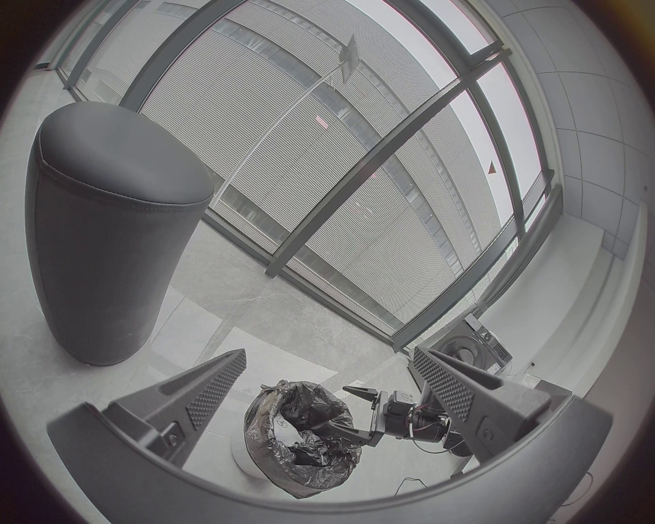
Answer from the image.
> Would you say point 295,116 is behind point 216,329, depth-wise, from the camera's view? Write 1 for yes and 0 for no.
1
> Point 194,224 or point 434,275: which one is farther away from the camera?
Point 434,275
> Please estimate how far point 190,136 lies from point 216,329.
Around 105.2 cm
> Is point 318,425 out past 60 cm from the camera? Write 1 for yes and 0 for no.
0
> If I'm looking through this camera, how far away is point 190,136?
Around 70.8 cm
